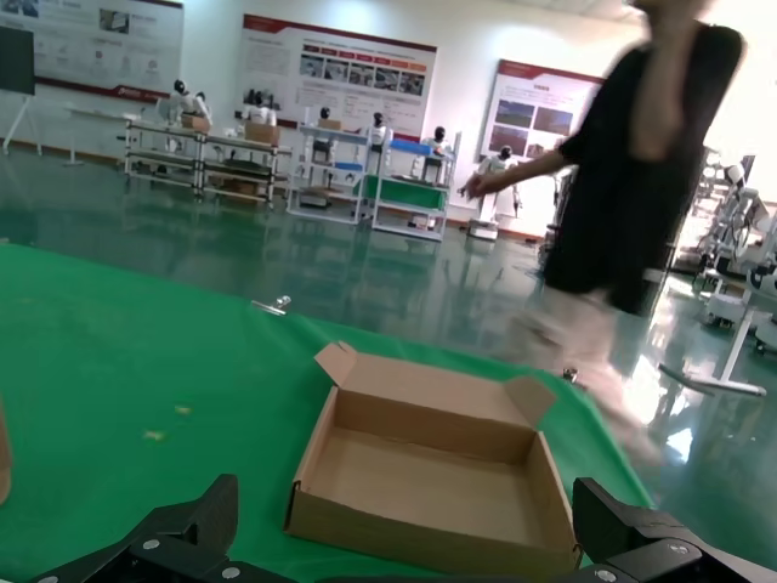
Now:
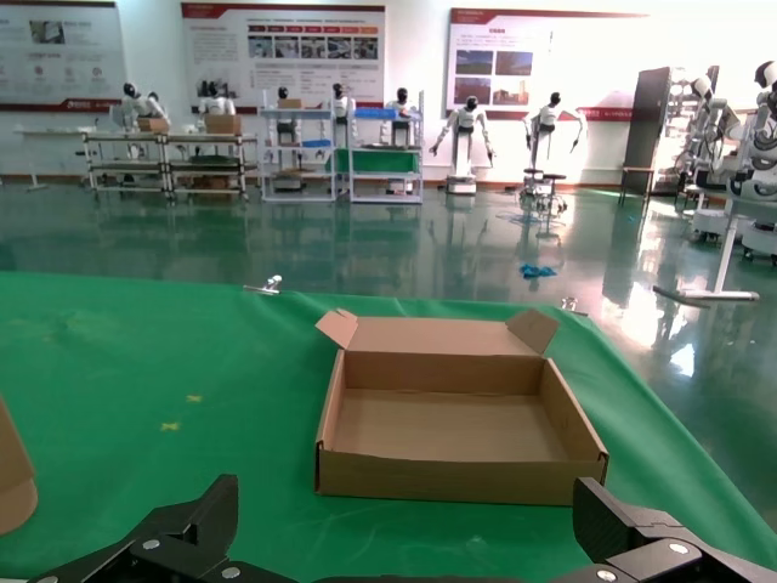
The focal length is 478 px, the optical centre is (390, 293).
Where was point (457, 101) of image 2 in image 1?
[492, 148]
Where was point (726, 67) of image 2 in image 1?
[760, 158]
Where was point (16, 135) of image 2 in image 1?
[65, 111]
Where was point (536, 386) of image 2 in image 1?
[523, 457]
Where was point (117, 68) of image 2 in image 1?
[172, 64]
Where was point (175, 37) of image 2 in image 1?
[232, 44]
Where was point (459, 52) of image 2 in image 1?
[501, 102]
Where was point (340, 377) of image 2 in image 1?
[329, 415]
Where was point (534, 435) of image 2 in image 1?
[513, 509]
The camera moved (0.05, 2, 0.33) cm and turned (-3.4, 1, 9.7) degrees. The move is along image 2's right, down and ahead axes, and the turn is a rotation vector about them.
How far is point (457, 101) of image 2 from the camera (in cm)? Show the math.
Match in image 1: (492, 148)
Lens distortion: small
Without the rotation = (492, 148) rotated by (3.4, -1, -9.7) degrees = (457, 102)
Parallax in y = 102 - 101 = 1 px, too small to triangulate
Estimated depth ≈ 537.3 cm
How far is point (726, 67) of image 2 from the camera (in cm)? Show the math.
Match in image 1: (760, 158)
Lens distortion: small
Without the rotation = (760, 158) rotated by (3.4, -1, -9.7) degrees = (724, 68)
Parallax in x = 724 - 726 = -2 px, too small to triangulate
Estimated depth ≈ 488.9 cm
